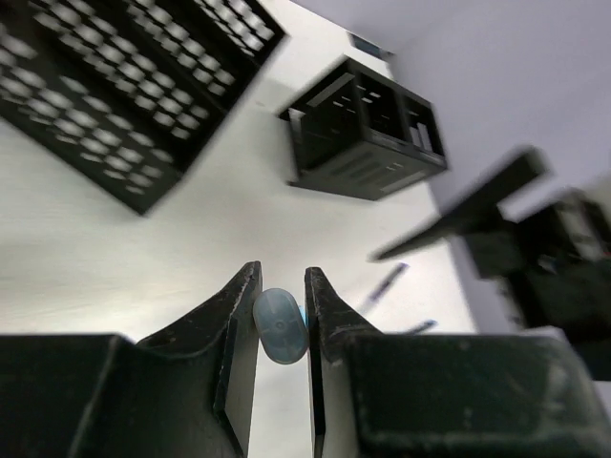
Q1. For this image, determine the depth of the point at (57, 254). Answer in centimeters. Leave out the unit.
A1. 29.1

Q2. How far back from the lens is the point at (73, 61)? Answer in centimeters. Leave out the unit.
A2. 33.8

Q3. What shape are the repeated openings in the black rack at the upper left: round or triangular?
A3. Round

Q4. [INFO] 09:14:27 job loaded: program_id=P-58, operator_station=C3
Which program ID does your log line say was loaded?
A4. Program P-58

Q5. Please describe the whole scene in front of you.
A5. You are looking at a pale work surface with a black rack full of holes at the upper left and a black open-frame holder near the top right. Your two dark gripper fingers are at the bottom, with a small light blue, rounded object between them. Some blurry black equipment is at the right, and a couple of thin dark items lie on the surface.

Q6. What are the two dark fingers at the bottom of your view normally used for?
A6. Gripping

